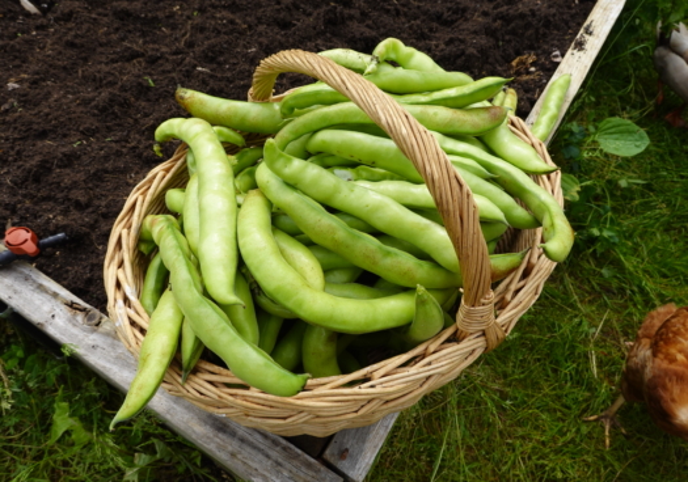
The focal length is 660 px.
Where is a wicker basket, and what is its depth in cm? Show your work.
Location: (376, 377)
Opposite edges: (113, 318), (541, 252)
Size in the image = √((541 - 113)² + (318 - 252)²) = 433 px
Physical size ≈ 38.0 cm
Depth = focal length × physical size / size in the image = 660 × 38.0 / 433 = 57.9 cm
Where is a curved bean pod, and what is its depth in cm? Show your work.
Location: (299, 287)
Opposite edges: (239, 235), (393, 326)
Size in the image = √((393 - 239)² + (326 - 235)²) = 179 px
Physical size ≈ 15.7 cm
Depth = focal length × physical size / size in the image = 660 × 15.7 / 179 = 57.9 cm
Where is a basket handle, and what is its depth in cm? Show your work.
Location: (422, 163)
Opposite edges: (302, 50), (503, 338)
Size in the image = √((503 - 302)² + (338 - 50)²) = 351 px
Physical size ≈ 28.5 cm
Depth = focal length × physical size / size in the image = 660 × 28.5 / 351 = 53.6 cm
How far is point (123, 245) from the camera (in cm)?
68.0
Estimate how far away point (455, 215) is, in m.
0.516
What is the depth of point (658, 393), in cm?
73.9
